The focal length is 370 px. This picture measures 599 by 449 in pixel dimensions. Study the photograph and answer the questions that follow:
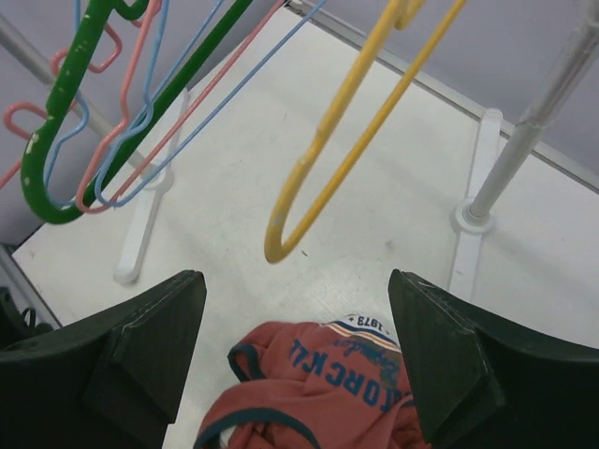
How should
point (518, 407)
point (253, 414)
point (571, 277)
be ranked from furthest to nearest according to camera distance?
point (571, 277) > point (253, 414) > point (518, 407)

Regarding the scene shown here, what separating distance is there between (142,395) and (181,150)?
0.613m

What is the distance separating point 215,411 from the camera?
483 mm

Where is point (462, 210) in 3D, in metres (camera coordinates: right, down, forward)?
(0.240, -0.018, 0.532)

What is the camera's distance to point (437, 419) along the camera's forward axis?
0.097m

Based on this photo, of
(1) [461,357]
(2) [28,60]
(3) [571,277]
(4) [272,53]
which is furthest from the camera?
(4) [272,53]

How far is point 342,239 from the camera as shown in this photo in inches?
22.38

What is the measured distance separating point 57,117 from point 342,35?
629mm

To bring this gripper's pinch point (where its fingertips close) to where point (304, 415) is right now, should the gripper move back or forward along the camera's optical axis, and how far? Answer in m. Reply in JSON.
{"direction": "forward", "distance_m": 0.265}

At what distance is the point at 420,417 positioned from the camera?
0.110 m

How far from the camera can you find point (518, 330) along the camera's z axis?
83mm

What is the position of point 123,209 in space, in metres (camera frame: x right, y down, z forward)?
(-0.306, -0.025, 0.643)

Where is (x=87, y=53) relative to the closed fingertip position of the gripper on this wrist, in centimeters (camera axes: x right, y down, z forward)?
(-11.0, -11.0, 4.6)

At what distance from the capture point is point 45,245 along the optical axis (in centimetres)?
64.2

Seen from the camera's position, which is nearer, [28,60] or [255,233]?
[28,60]

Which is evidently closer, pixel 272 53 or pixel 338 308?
pixel 338 308

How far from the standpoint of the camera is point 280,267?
567 millimetres

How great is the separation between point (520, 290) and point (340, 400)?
0.986 ft

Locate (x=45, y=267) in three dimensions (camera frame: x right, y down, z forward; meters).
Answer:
(-0.434, 0.076, 0.627)

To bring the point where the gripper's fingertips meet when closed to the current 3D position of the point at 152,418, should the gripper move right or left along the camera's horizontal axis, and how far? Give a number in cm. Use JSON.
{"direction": "left", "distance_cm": 3.5}

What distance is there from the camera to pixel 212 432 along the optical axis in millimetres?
463

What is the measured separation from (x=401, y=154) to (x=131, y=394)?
581 mm

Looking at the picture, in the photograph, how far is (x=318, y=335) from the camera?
472 millimetres

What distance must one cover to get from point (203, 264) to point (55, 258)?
0.271 m

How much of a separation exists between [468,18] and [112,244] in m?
0.662

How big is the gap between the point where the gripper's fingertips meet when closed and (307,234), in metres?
0.430
